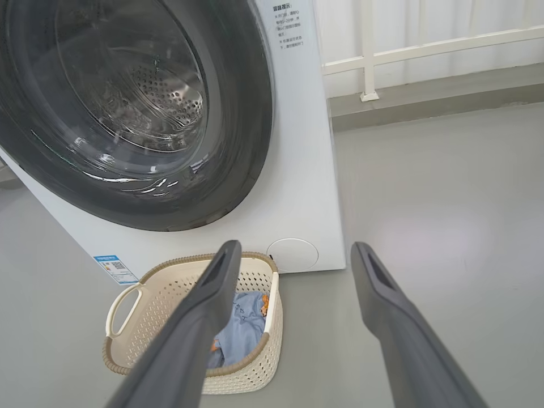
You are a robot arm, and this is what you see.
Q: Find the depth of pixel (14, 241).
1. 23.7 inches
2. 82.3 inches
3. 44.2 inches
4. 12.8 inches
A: 3.
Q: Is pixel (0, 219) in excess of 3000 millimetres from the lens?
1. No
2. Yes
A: 1.
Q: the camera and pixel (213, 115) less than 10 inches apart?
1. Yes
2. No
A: 2.
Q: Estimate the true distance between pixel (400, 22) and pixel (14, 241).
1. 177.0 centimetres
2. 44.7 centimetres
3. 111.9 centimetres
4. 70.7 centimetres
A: 1.
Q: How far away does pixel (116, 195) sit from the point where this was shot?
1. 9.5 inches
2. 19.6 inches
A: 2.
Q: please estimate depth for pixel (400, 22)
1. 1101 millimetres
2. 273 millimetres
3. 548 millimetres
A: 1.
